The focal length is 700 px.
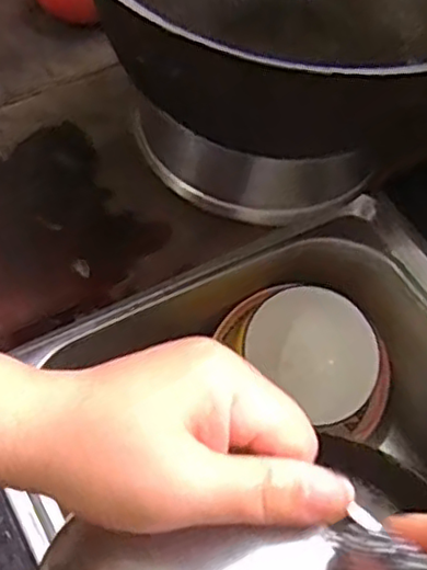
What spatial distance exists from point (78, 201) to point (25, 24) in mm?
215

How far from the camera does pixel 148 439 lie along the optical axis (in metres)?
0.21

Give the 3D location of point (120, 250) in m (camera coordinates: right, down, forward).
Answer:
(-0.081, -0.029, 0.599)

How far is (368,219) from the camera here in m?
0.68

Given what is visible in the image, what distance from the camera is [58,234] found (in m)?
0.60

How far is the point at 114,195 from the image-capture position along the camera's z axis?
63.4 centimetres

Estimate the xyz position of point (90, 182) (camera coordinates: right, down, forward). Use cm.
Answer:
(-11.5, -9.3, 64.1)

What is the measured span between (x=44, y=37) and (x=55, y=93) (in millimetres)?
70

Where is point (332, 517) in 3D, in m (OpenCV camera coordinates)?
(0.035, 0.071, 0.214)

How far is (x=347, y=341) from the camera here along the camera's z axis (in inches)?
27.17

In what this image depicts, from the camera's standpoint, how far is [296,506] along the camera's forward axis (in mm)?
213

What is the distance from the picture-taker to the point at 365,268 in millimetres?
673

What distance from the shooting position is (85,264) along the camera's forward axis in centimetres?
57.4

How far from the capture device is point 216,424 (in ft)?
0.72
